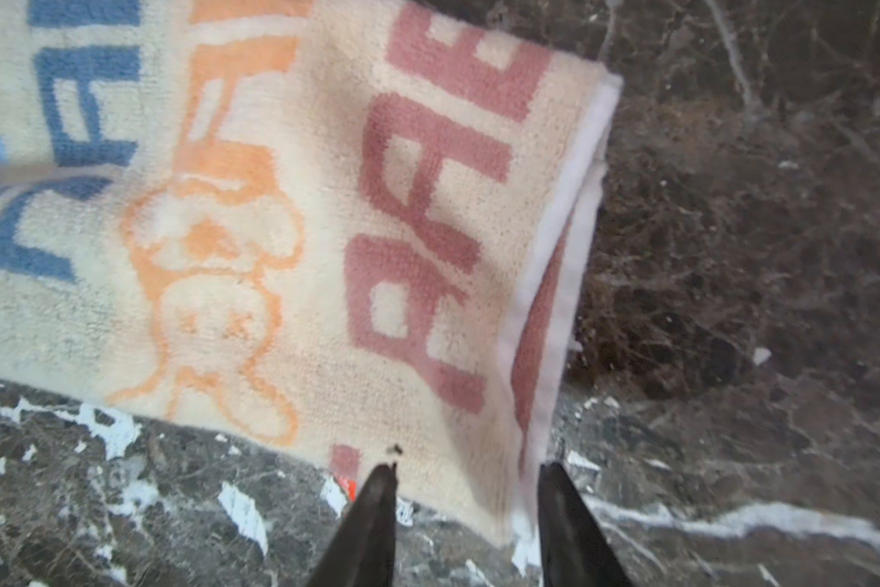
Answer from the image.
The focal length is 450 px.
(1) In the gripper's camera frame: up or down to point at the lettered towel at (x=228, y=206)?
A. up
B. down
Solution: A
(2) After a 30 millimetres push forward along its pointing axis, is the end effector still shy of the lettered towel at (x=228, y=206)?
A. Yes
B. No
Solution: A
(3) left or right to line up w/ the lettered towel at (x=228, y=206)?
A. left
B. right
Solution: A
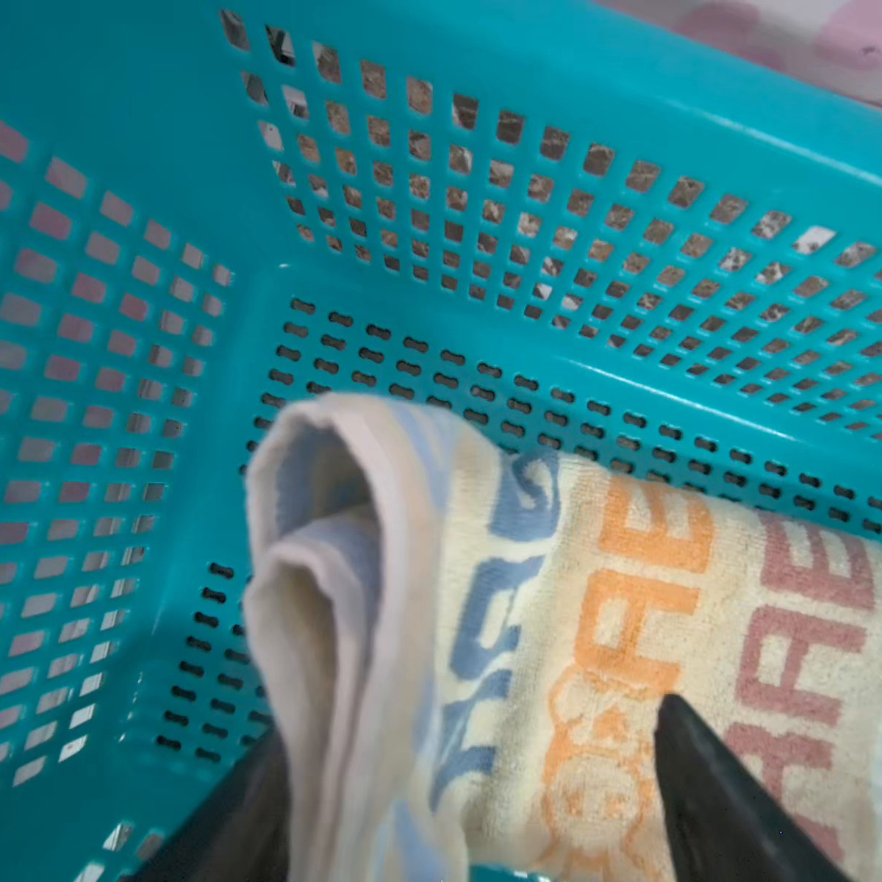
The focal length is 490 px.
(4) After a 120 millimetres push forward along its pointing axis, is the end effector still shy of the chevron towel at (x=486, y=601)?
A. No
B. Yes
Solution: A
